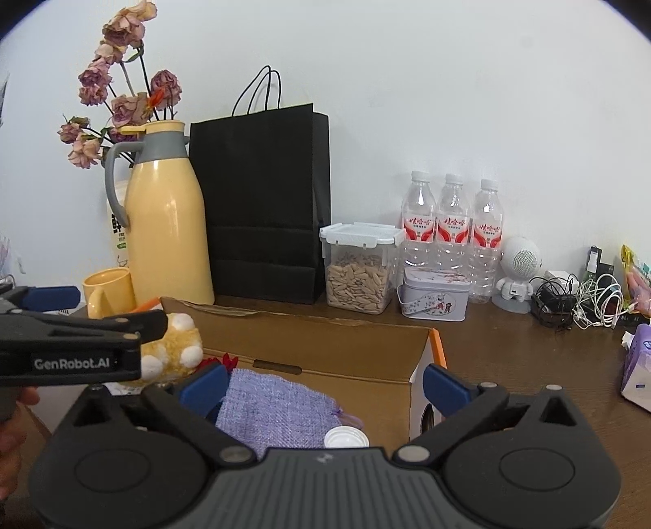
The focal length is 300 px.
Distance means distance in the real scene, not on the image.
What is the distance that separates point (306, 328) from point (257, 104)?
0.48 m

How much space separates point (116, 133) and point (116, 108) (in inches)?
1.84

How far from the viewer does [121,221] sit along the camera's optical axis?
35.7 cm

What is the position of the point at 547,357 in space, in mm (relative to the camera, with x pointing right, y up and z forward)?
(314, -90, 339)

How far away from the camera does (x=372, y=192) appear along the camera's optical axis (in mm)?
539

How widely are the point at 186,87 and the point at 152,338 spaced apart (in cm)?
65.7

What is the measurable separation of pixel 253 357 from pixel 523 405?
0.31 m

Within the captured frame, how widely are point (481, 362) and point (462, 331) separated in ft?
0.28

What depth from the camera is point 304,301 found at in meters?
0.51

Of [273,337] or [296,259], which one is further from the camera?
[296,259]

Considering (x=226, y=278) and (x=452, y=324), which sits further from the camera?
(x=226, y=278)

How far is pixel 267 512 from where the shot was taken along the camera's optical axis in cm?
4.0

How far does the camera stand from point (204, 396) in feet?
0.35

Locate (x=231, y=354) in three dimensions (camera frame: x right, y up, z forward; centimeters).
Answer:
(-11.4, -7.3, 34.9)

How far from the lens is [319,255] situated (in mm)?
498

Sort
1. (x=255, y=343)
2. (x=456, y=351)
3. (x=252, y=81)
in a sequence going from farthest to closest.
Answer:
(x=252, y=81), (x=456, y=351), (x=255, y=343)

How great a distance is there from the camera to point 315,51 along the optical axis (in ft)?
1.48

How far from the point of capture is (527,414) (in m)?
0.07

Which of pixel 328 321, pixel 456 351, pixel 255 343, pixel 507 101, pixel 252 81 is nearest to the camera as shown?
pixel 328 321

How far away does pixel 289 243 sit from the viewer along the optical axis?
0.49 m

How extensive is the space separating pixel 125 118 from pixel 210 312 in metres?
0.39

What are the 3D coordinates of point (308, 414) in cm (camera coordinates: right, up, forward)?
(-1.4, -9.1, 21.5)

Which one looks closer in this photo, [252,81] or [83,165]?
[83,165]
